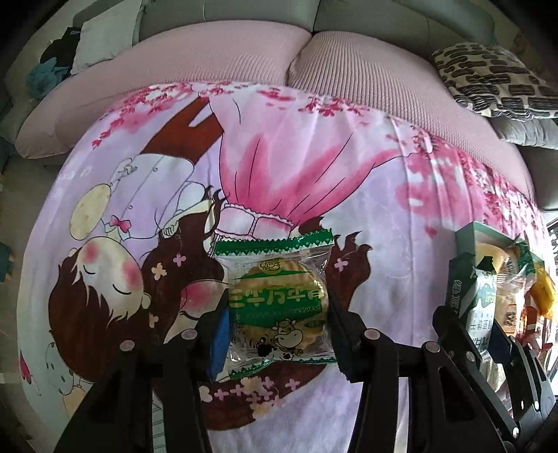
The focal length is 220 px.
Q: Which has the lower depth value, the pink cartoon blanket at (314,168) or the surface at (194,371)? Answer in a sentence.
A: I'd say the surface at (194,371).
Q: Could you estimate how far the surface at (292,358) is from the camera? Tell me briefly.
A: Close to 9 cm.
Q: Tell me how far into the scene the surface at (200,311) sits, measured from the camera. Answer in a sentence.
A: That's 14 cm.
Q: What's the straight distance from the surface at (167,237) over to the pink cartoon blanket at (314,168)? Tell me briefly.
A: approx 14 cm
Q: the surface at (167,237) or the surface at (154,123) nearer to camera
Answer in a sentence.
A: The surface at (167,237) is closer.
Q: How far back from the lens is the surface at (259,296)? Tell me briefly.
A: 10 cm, roughly.
